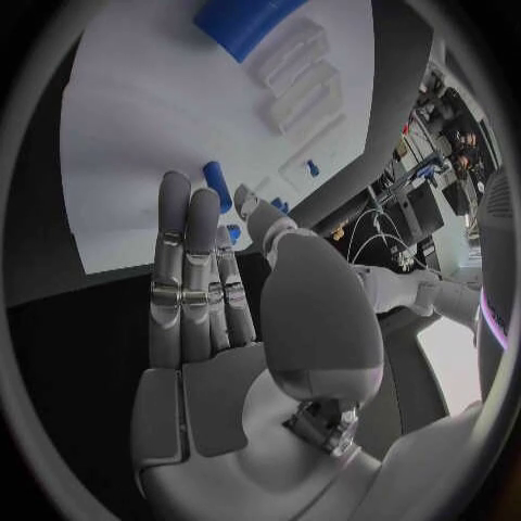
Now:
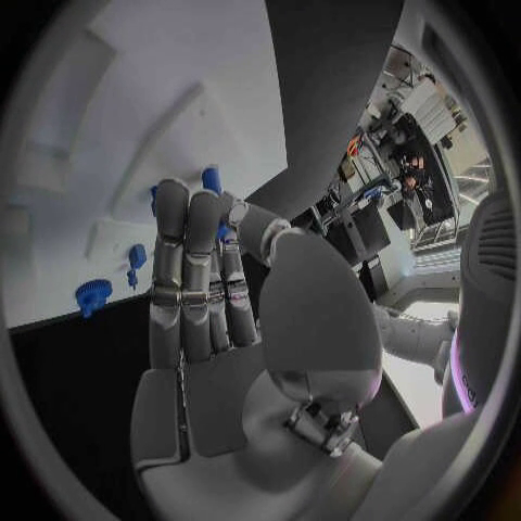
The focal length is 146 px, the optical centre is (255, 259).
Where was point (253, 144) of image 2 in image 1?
[350, 141]
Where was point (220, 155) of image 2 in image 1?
[336, 147]
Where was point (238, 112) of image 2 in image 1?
[349, 126]
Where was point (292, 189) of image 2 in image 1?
[361, 169]
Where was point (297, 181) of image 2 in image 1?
[365, 163]
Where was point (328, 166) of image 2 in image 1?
[386, 150]
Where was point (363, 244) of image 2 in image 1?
[417, 225]
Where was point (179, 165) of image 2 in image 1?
[320, 151]
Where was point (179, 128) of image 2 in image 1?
[328, 133]
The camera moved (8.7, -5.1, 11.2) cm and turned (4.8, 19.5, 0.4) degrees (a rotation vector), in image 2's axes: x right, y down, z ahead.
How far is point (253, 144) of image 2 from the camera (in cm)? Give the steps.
Same point in image 1: (350, 141)
Lens distortion: too large to triangulate
Depth ≈ 12.8 cm
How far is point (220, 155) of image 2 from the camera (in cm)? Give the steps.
Same point in image 1: (336, 147)
Lens distortion: too large to triangulate
Depth ≈ 11.6 cm
